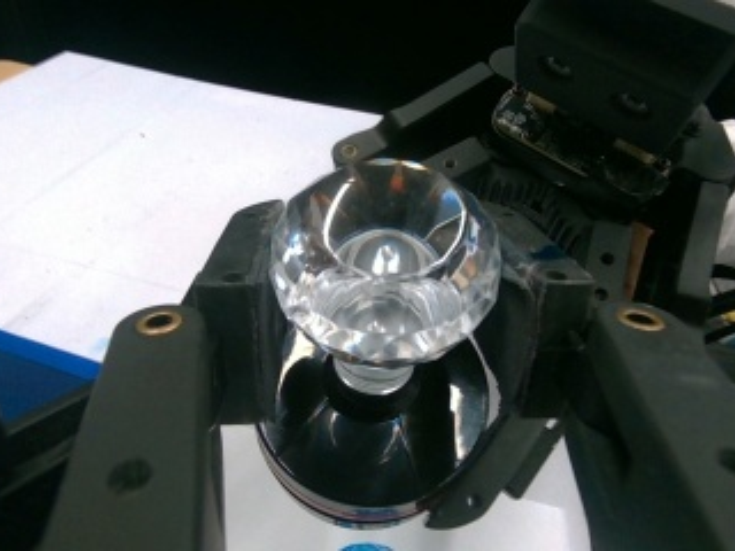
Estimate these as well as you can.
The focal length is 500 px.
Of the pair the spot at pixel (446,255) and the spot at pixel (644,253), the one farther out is the spot at pixel (644,253).
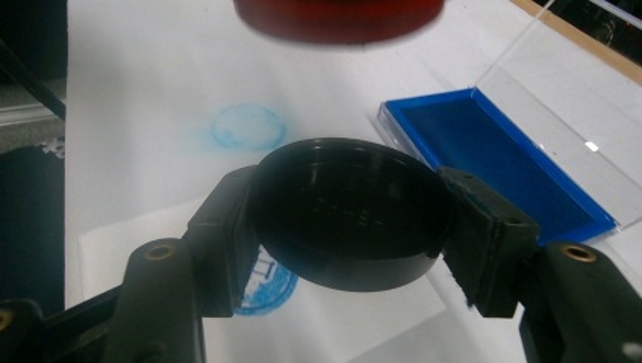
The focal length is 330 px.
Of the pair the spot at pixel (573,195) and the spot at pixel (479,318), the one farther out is the spot at pixel (573,195).
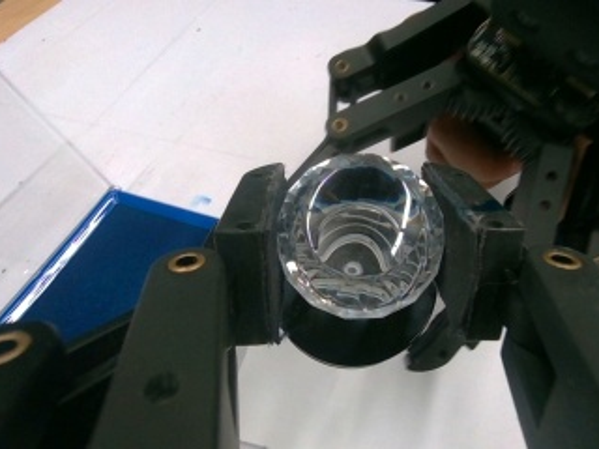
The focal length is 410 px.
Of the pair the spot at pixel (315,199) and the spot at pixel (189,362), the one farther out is the spot at pixel (315,199).
